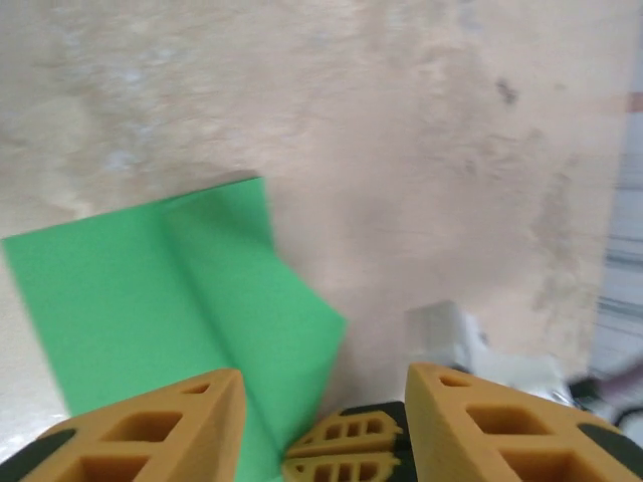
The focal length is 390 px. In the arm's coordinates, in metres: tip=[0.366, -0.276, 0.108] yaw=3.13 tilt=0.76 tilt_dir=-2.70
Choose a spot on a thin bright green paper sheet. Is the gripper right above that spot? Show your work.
Thin bright green paper sheet: pixel (153, 295)
Spot straight below the gripper: (178, 295)
Offset right in the image ≈ -0.010 m
Offset up in the image ≈ 0.002 m
Image right, in the arm's axes = (cos(yaw), sin(yaw)) = (cos(3.13), sin(3.13)) = (-1.000, 0.012)
Image up, in the arm's axes = (-sin(yaw), cos(yaw)) = (-0.012, -1.000)
Move = offset right × image right + offset up × image up = -0.010 × (-1.000, 0.012) + 0.002 × (-0.012, -1.000) = (0.010, -0.002) m
Goal = tip + move = (0.366, -0.276) + (0.010, -0.002) = (0.376, -0.278) m
Distance to move = √(0.010² + (-0.002)²) = 0.010 m
Lined up (within 0.02 m)? 0.010 < 0.02, so yes
